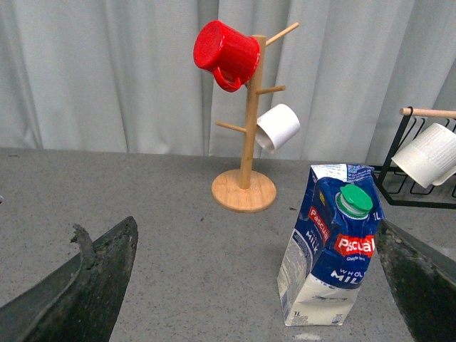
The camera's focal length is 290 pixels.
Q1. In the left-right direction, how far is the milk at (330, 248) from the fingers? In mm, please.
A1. right: 88

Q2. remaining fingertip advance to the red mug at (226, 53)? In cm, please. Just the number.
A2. 32.5

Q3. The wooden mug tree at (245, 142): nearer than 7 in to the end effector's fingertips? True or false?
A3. false

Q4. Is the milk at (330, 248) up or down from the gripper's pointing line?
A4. down

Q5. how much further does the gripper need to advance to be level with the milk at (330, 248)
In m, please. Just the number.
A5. 0.118

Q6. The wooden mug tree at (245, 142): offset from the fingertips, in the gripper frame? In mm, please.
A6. right: 24, down: 135 and forward: 396

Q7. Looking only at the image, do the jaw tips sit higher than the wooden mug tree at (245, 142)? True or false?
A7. false

